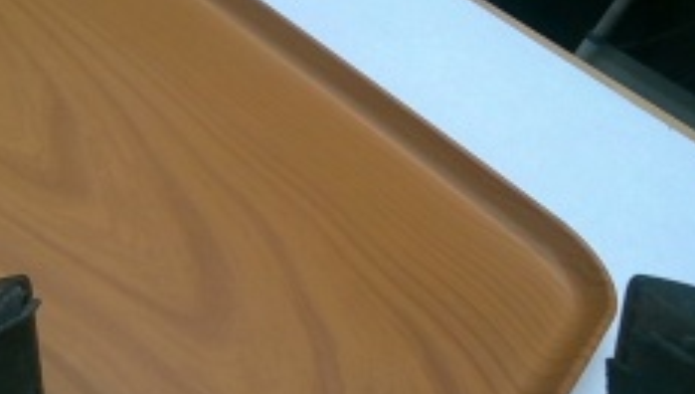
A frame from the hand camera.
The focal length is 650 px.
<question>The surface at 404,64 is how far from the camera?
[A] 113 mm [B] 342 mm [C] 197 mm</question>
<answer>[B]</answer>
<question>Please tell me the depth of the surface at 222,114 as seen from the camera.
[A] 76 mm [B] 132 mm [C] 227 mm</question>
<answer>[C]</answer>
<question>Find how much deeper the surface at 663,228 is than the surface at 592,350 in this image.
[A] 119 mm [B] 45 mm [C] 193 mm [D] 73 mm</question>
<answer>[A]</answer>
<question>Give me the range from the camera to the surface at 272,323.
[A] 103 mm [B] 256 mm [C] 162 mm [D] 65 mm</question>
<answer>[C]</answer>
